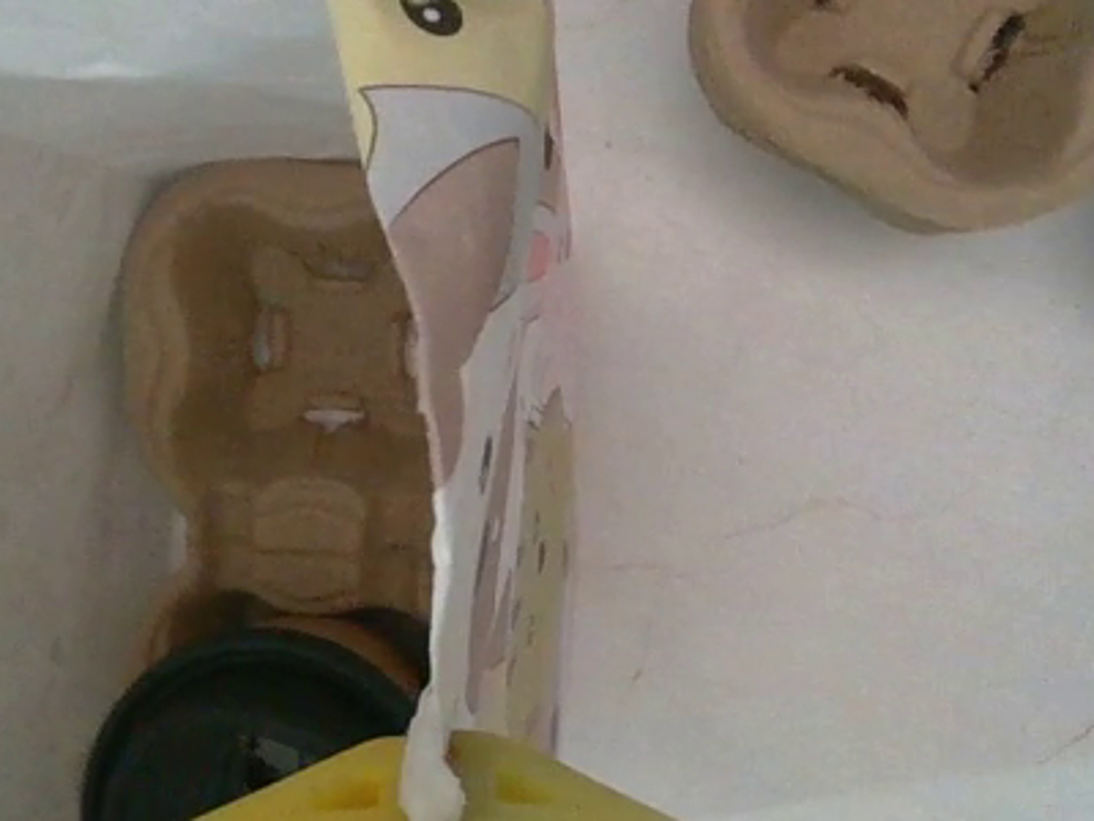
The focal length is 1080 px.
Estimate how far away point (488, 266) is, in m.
0.081
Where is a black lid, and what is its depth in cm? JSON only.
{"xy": [244, 710], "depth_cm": 23.8}
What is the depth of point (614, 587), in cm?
33.7
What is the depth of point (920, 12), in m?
0.284
